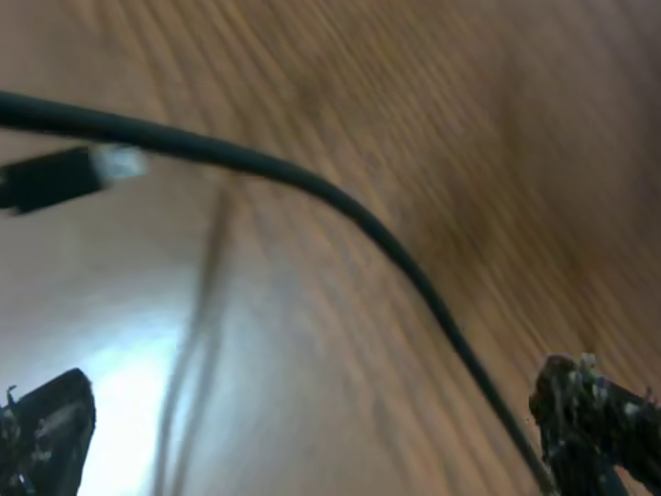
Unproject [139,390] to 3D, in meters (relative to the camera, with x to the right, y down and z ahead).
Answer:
(-0.101, 0.075, 0.230)

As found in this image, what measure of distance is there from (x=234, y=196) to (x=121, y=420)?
5.25 inches

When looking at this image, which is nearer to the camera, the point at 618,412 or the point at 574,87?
the point at 618,412

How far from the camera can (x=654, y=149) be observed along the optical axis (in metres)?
0.220

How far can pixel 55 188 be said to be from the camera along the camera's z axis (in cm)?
23.3

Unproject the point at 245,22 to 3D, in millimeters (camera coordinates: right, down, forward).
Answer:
(-44, -118, 230)

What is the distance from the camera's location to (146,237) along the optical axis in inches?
9.09

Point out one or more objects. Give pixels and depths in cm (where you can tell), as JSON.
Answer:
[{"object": "small plug", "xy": [61, 175], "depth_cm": 23.3}, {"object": "black cable", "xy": [212, 142]}]

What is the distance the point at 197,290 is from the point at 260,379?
5.7 cm

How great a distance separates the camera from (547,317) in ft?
0.727

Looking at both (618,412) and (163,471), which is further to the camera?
(163,471)

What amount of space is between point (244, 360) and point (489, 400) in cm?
12.3

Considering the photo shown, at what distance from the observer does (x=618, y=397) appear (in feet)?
0.252

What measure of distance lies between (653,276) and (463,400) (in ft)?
0.352

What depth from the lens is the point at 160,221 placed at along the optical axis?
0.231 metres

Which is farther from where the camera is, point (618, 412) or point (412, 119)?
point (412, 119)

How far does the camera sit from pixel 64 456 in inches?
3.29

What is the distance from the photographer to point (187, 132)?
230 millimetres
